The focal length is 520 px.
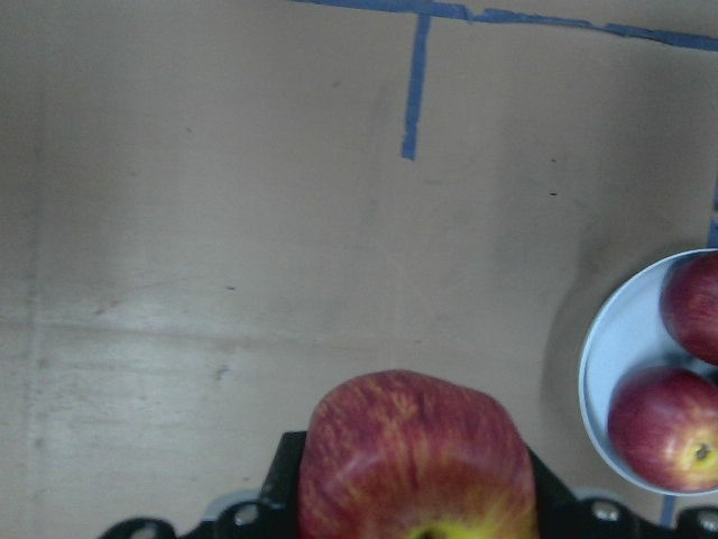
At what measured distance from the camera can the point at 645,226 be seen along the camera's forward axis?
0.377m

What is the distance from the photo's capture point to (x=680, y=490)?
1.058 feet

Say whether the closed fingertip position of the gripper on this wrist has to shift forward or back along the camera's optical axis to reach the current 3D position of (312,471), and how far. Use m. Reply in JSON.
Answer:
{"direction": "back", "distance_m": 0.041}

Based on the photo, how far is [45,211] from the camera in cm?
34.6

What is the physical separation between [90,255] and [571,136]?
1.128 ft

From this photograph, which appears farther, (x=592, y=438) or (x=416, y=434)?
(x=592, y=438)

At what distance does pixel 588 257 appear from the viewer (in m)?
0.376

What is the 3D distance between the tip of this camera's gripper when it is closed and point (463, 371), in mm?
229

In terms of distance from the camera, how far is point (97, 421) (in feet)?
1.195

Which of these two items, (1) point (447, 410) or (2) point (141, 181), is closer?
(1) point (447, 410)

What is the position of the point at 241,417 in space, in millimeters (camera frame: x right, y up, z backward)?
(-89, -108, -372)

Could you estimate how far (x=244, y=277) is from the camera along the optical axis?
361 mm

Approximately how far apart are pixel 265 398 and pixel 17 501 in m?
0.191

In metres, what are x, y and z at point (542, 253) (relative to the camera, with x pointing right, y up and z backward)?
(0.127, 0.009, -0.374)

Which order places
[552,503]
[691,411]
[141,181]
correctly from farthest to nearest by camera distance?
[141,181], [691,411], [552,503]

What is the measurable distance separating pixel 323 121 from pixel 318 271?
10.3 cm

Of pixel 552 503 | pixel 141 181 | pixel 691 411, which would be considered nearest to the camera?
pixel 552 503

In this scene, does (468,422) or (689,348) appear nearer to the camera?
(468,422)

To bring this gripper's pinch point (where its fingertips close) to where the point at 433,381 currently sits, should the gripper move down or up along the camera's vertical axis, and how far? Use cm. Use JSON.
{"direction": "up", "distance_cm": 3.0}

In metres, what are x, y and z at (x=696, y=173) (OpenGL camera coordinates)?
(0.241, 0.067, -0.376)

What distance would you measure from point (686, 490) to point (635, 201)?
0.194m

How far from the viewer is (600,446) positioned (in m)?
0.357

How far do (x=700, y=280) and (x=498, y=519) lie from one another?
27.4 cm

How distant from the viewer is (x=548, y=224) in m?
0.372

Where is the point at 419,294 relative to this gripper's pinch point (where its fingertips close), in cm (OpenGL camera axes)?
(2.7, 3.9, -21.2)

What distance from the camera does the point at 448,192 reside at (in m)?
0.365

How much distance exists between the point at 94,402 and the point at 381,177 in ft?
0.837
